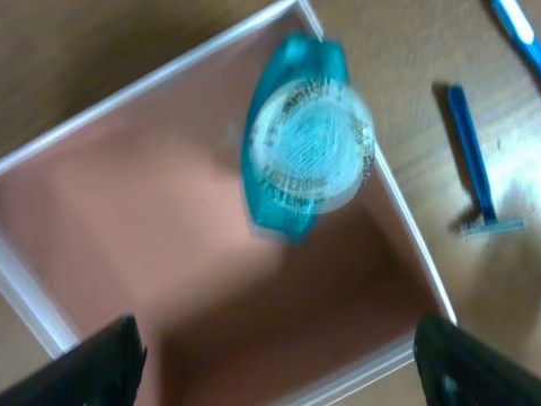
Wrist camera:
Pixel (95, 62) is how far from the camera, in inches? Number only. 10.0
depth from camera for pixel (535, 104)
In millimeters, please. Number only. 261
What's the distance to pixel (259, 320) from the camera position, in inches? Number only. 11.5
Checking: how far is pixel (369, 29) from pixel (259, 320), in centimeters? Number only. 23.1
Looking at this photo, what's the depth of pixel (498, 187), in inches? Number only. 10.7
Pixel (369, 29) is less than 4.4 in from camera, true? No.
